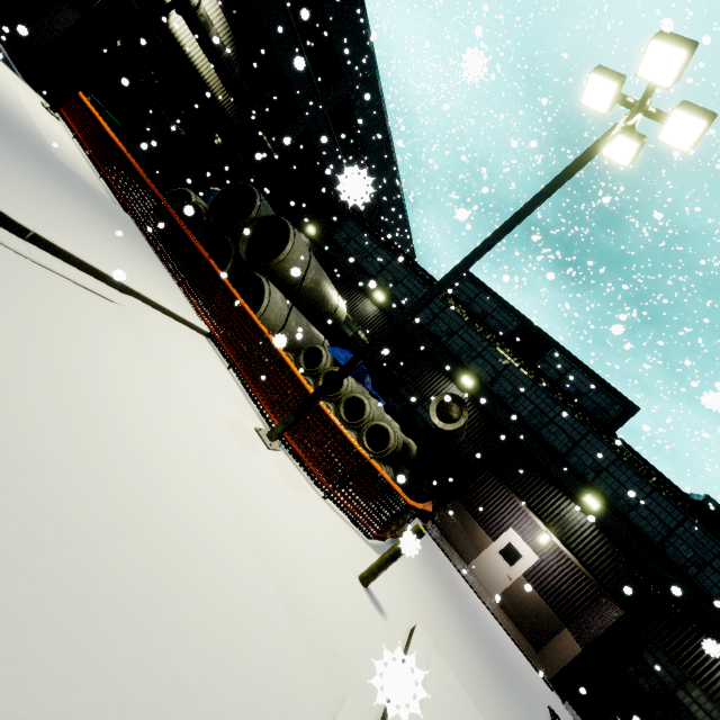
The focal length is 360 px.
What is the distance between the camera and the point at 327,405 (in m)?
10.7

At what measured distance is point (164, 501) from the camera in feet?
12.2

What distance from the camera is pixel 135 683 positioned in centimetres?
232

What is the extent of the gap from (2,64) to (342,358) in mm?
15611

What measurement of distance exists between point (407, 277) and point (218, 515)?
15.5 metres

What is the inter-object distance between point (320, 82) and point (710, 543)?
27575mm

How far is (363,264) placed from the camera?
62.0ft

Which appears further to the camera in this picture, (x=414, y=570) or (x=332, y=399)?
(x=332, y=399)

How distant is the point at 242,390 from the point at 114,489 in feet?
15.6

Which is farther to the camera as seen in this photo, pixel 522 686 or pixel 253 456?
pixel 522 686

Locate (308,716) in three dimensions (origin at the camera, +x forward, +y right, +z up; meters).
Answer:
(3.25, -0.46, -3.22)

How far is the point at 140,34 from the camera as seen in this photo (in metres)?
13.2

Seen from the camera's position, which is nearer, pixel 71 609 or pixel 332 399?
pixel 71 609

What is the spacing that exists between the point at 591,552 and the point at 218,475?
13793mm

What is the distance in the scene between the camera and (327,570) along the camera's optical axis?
206 inches

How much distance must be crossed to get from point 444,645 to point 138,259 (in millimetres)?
10352

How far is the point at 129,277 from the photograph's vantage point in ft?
22.7

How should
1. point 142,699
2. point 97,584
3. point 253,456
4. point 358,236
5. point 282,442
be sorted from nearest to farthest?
point 142,699, point 97,584, point 253,456, point 282,442, point 358,236

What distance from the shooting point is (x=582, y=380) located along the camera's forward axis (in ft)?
56.8

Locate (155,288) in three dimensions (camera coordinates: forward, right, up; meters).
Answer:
(7.75, -4.40, 1.54)

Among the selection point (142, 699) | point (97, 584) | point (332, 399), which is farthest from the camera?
point (332, 399)

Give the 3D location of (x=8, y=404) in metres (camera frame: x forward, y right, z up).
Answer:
(3.04, -2.97, -0.38)

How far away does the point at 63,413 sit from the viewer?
3.46 meters
